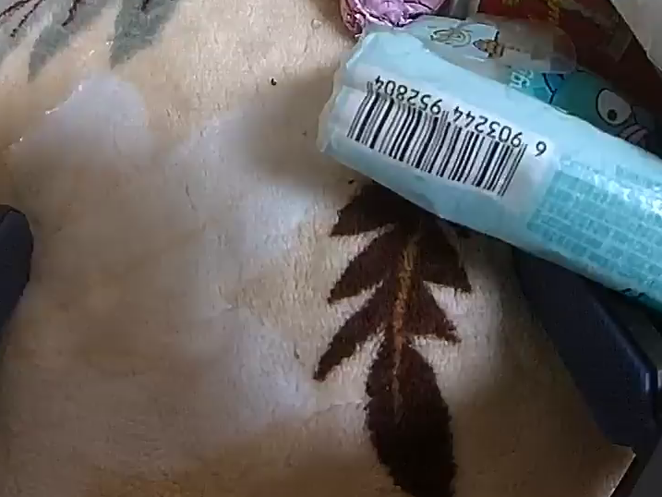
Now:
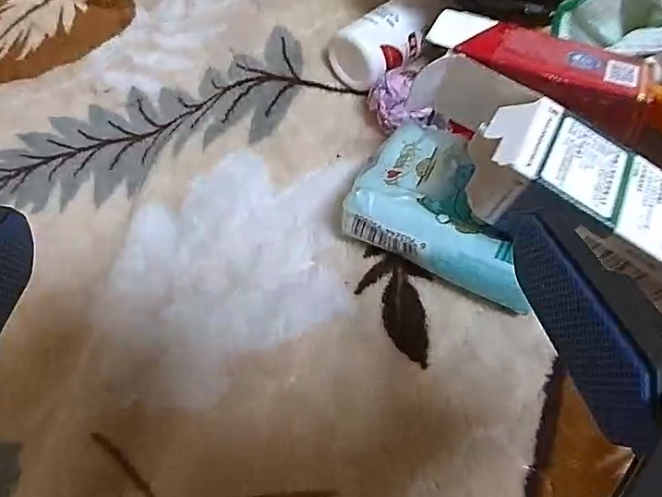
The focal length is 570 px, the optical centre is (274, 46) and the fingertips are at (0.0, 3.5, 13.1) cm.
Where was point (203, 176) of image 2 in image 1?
[32, 124]
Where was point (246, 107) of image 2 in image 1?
out of view
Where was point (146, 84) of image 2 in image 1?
out of view
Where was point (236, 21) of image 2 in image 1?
out of view
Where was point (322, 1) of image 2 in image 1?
out of view
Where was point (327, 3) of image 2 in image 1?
out of view
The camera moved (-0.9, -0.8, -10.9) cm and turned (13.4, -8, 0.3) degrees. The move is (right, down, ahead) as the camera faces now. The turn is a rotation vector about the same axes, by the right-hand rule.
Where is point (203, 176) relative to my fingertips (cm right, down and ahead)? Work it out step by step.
In image 1: (32, 124)
Lens distortion: too large to triangulate
Estimated depth ≈ 22.4 cm
Right of the camera = (x − centre x) × depth / focal length = (203 − 274) × 22.4 / 570 = -2.8 cm
Down from the camera = (y − centre y) × depth / focal length = (176 − 46) × 22.4 / 570 = 5.1 cm
From the fingertips = (right, down, depth) − fingertips = (-2.8, 5.1, 22.4) − (0.0, 3.5, 13.1) = (-2.8, 1.6, 9.3) cm
If I closed now, would that point be between the fingertips? no
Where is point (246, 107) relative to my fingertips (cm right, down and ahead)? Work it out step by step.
In image 1: out of view, so can't triangulate
Estimated depth ≈ 24.6 cm
Right of the camera = (x − centre x) × depth / focal length = (246 − 274) × 24.6 / 570 = -1.2 cm
Down from the camera = (y − centre y) × depth / focal length = (107 − 46) × 24.6 / 570 = 2.6 cm
From the fingertips = (right, down, depth) − fingertips = (-1.2, 2.6, 24.6) − (0.0, 3.5, 13.1) = (-1.2, -0.9, 11.5) cm
If I closed now, would that point be between the fingertips? no
